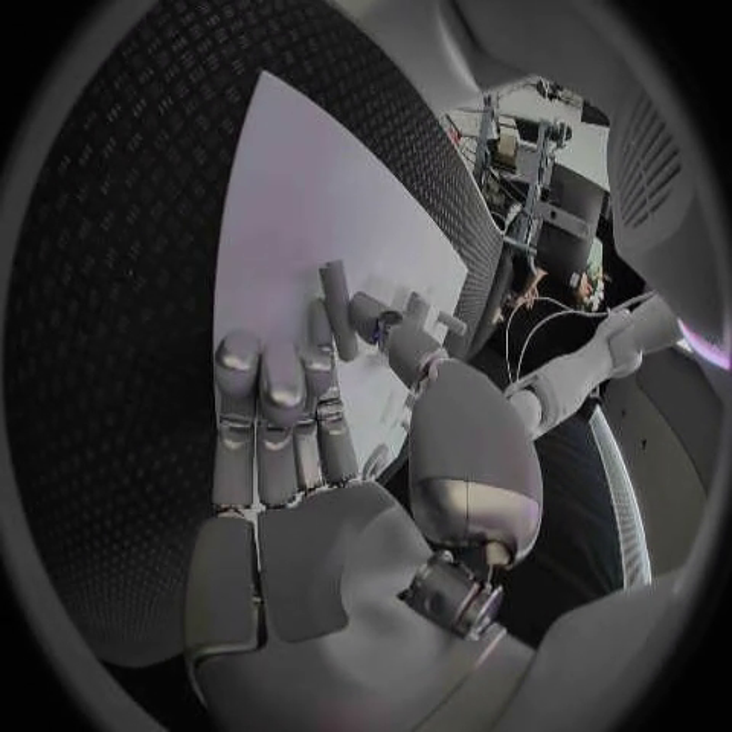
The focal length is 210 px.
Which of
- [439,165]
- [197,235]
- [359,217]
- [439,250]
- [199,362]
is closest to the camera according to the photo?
[197,235]

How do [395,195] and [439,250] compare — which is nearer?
[395,195]

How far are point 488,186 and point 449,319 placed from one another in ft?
4.055

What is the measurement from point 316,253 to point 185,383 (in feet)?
0.318

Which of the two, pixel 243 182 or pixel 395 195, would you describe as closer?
pixel 243 182

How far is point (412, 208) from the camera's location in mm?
160

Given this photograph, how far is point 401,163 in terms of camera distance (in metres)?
0.130

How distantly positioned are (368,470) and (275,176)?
0.324 m

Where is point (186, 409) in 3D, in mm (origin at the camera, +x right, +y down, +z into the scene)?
(-100, 21, 92)

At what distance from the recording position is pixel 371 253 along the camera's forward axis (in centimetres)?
14.8

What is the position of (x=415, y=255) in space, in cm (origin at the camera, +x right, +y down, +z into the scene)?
(5.6, -8.9, 19.2)

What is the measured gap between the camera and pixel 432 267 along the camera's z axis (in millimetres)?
228

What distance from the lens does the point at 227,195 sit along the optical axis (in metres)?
0.069

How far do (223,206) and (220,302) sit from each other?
37mm

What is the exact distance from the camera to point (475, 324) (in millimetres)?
606

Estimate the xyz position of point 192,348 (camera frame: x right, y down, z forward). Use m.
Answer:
(-0.087, -0.007, 0.085)

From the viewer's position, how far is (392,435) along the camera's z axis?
0.369m

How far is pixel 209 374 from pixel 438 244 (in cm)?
24.7

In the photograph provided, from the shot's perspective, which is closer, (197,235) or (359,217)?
(197,235)

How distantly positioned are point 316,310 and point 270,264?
0.037m

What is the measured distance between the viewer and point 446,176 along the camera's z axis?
0.178 metres

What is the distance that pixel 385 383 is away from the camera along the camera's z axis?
0.252 meters

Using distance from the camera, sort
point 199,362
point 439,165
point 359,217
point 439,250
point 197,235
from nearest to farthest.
point 197,235, point 199,362, point 359,217, point 439,165, point 439,250
